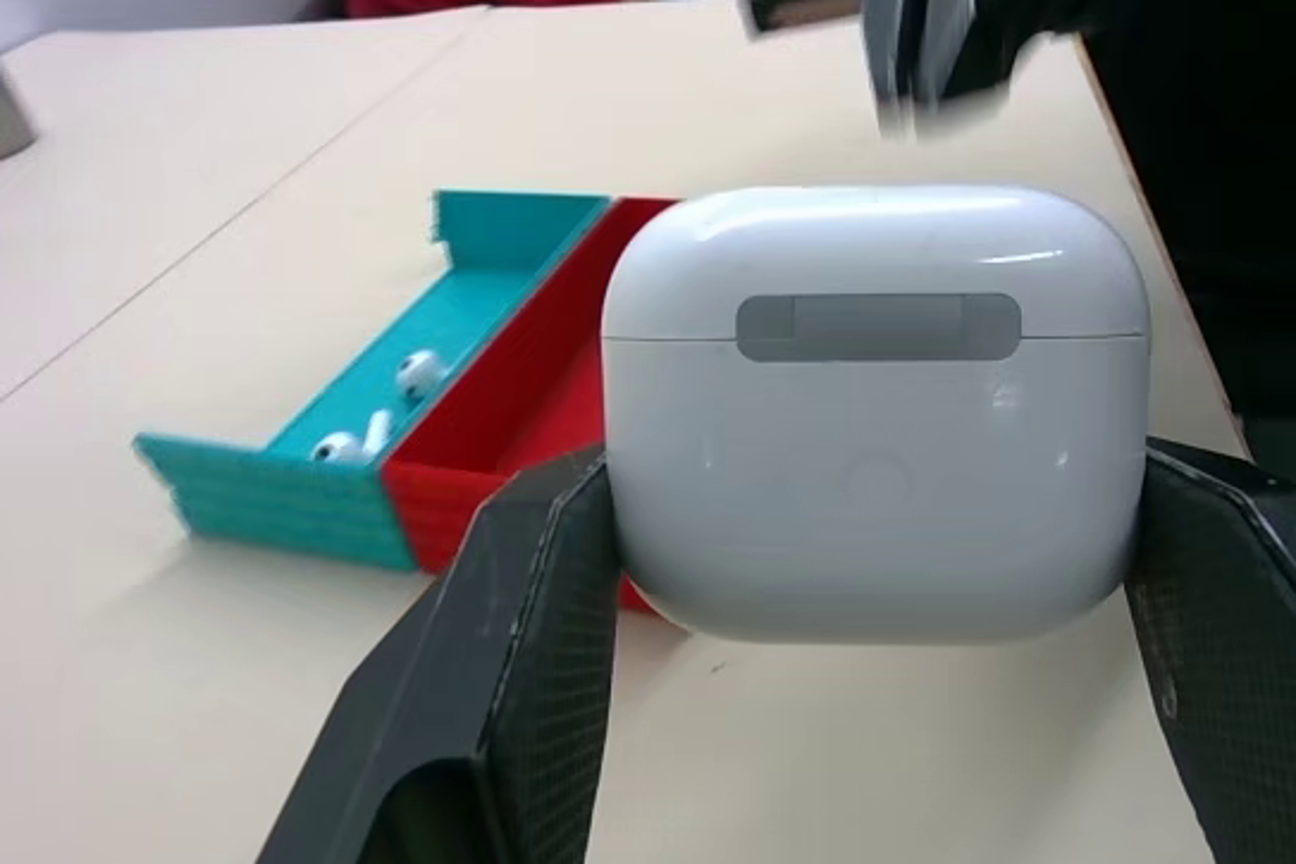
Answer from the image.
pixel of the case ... column 874, row 406
